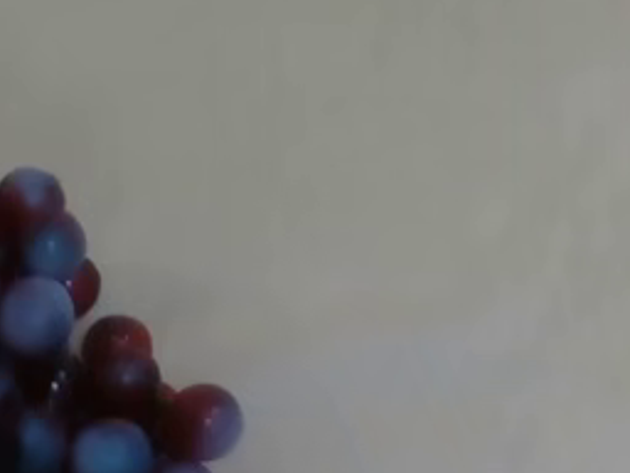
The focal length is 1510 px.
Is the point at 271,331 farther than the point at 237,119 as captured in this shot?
No

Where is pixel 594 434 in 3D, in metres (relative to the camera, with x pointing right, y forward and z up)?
(0.073, 0.399, -0.052)

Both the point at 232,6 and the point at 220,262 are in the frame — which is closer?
the point at 220,262

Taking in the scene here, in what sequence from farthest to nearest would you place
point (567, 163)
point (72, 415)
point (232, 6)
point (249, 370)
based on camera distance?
point (232, 6), point (567, 163), point (249, 370), point (72, 415)

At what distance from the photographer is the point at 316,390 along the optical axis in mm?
407

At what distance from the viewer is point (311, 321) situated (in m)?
0.418

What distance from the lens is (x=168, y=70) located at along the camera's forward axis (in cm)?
46.7

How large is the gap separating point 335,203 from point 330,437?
74 mm

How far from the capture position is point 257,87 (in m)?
0.463

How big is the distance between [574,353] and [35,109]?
0.583 feet

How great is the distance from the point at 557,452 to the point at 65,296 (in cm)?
13.4

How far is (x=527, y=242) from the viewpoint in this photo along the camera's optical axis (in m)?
0.430

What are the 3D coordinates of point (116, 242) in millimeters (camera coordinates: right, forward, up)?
(-57, 434, -2)

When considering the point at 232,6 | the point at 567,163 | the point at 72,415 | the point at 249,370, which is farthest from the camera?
the point at 232,6

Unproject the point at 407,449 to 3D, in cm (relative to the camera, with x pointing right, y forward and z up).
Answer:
(2.4, 39.8, -5.6)

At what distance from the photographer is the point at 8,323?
0.355m

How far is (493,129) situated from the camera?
45.2cm

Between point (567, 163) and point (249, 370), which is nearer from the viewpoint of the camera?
point (249, 370)

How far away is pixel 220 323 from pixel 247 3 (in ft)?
0.382

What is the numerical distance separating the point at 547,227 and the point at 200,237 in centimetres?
10.0

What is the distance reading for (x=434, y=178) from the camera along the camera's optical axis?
443mm

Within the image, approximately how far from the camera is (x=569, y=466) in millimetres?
394
